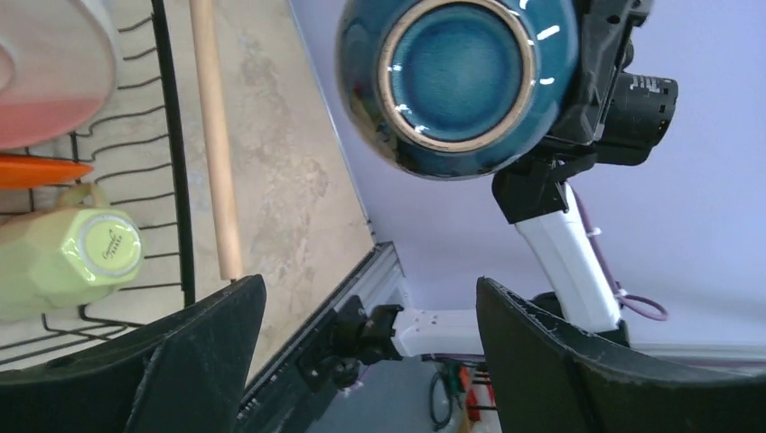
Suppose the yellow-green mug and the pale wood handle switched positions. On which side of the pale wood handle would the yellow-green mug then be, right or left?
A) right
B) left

A)

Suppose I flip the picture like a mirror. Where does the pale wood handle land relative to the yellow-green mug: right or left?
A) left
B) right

A)

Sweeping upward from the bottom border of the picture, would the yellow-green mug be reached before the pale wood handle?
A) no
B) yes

B)

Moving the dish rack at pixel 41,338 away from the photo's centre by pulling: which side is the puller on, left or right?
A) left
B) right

A)

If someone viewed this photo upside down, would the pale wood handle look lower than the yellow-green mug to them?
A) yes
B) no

A)

